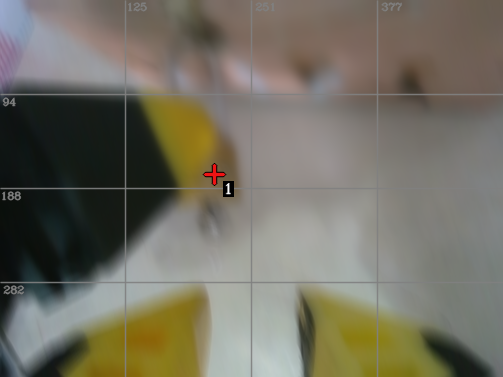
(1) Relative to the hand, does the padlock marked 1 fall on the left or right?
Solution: left
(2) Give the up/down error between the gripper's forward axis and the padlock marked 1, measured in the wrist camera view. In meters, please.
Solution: 0.019 metres up
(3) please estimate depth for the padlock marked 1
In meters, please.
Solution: about 0.135 metres
